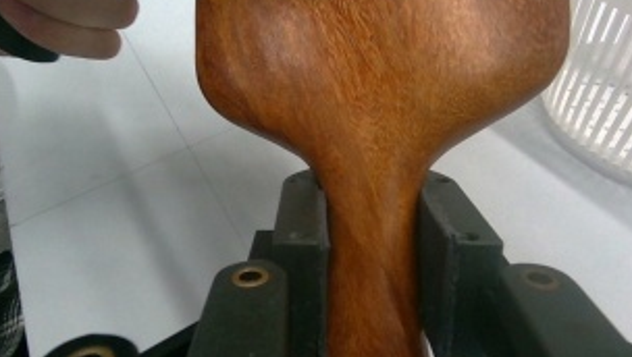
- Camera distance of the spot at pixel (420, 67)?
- 77 mm
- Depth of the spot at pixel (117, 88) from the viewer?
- 326 mm
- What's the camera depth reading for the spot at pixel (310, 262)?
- 70 mm
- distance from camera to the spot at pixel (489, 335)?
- 68 mm
